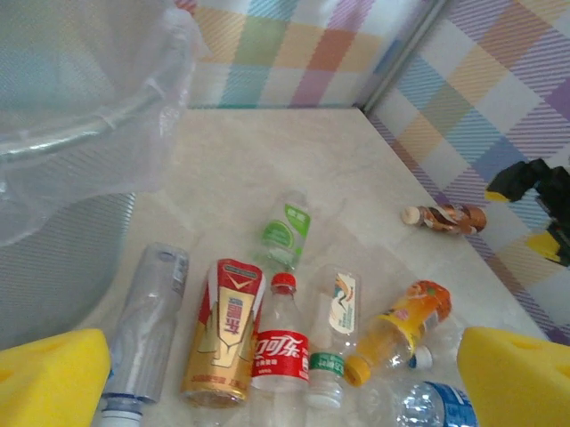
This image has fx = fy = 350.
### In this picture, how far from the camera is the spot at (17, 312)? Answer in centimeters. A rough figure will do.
Roughly 25 centimeters.

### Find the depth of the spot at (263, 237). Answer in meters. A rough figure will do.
About 0.45 meters from the camera.

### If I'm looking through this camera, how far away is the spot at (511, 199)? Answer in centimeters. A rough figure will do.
Roughly 46 centimeters from the viewpoint.

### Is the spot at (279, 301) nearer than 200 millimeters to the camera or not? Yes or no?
No.

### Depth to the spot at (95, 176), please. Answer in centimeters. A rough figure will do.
I'd say 17 centimeters.

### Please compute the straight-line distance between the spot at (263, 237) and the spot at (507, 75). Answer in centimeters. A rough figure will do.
Just about 60 centimeters.

